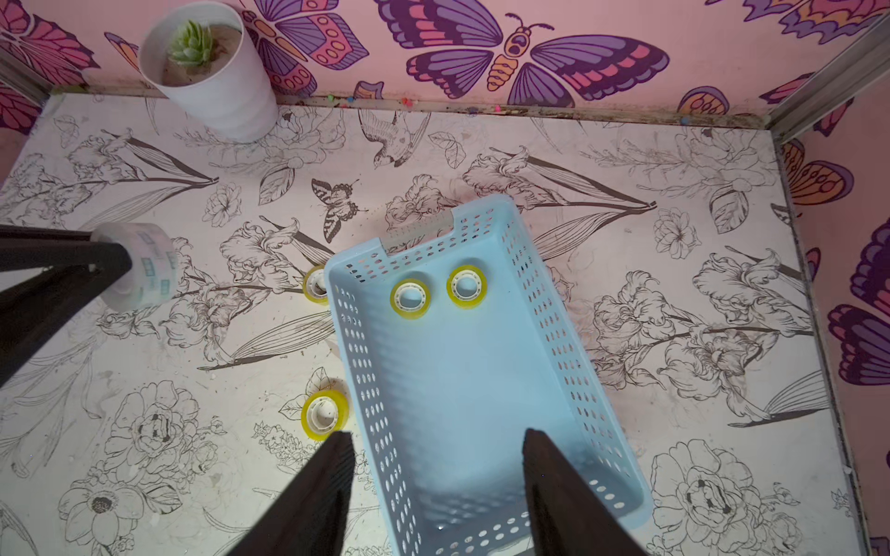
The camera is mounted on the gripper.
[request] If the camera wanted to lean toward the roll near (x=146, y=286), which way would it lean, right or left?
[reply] left
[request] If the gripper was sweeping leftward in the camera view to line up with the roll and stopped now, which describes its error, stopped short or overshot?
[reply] stopped short
